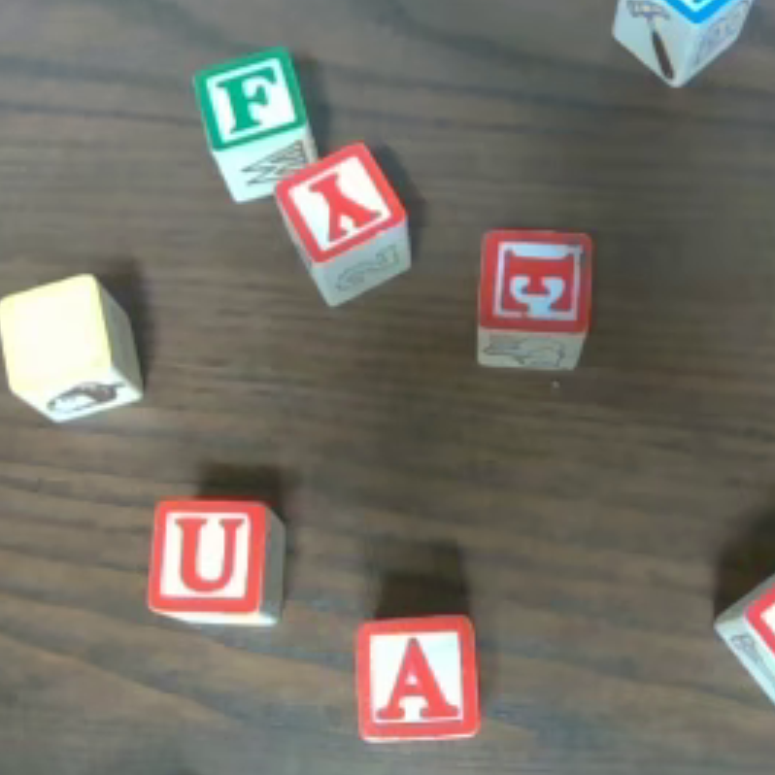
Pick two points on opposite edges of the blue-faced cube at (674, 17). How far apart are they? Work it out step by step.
Physical span ≈ 3.9 cm
Edges: (616, 17), (744, 17)
Apparent span = 744 − 616 = 128 px
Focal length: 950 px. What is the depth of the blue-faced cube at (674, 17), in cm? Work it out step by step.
Distance from the camera = focal length × physical span ÷ apparent span = 950 × 3.9 ÷ 128 = 28.9 cm
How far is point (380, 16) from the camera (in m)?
0.32
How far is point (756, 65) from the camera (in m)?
0.31
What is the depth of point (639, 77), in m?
0.31
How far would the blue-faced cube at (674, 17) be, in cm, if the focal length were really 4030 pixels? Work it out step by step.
Distance from the camera = focal length × physical span ÷ apparent span = 4030 × 3.9 ÷ 128 = 122.8 cm
